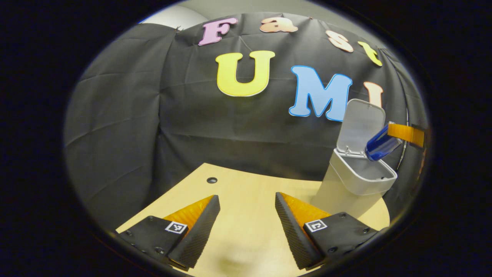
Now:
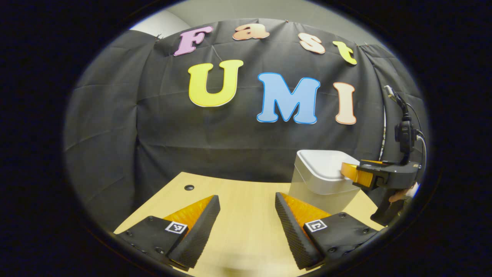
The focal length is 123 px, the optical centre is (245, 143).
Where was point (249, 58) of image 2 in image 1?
[280, 50]
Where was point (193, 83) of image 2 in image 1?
[221, 72]
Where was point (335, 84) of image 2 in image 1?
[365, 84]
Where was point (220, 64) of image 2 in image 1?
[250, 54]
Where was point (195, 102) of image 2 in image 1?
[224, 91]
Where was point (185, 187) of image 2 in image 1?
[207, 180]
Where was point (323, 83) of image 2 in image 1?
[354, 81]
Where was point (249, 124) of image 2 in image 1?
[280, 117]
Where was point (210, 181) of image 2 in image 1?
[235, 174]
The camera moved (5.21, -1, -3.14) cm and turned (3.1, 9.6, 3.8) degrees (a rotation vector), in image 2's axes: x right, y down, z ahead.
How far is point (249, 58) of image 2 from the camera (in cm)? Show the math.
Match in image 1: (280, 50)
Lens distortion: too large to triangulate
Depth ≈ 57.9 cm
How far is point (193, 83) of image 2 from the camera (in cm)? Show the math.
Match in image 1: (221, 72)
Lens distortion: too large to triangulate
Depth ≈ 62.5 cm
